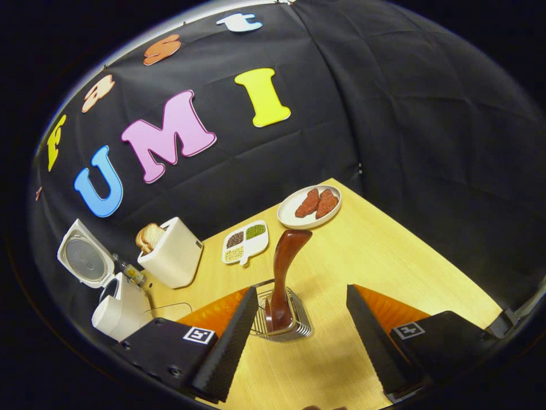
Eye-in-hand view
[request] Let me know the depth of the spot at pixel x=233, y=214. I need it in m. Digits only.
[reply] 0.78
[request] Let me know the depth of the spot at pixel x=326, y=233. I need it in m. Digits only.
[reply] 0.41
[request] Let me know the depth of the spot at pixel x=336, y=259. I need it in m. Digits only.
[reply] 0.33
[request] Let me know the depth of the spot at pixel x=210, y=323. I need it in m. Digits only.
[reply] 0.08
[request] Let me know the depth of the spot at pixel x=251, y=179. I need it in m. Digits only.
[reply] 0.74
[request] Let me know the depth of the spot at pixel x=220, y=281. I need it in m. Digits only.
[reply] 0.44
[request] how far away is the spot at pixel x=362, y=232 from the camera in this shot
I need it in m. Digits only.
[reply] 0.36
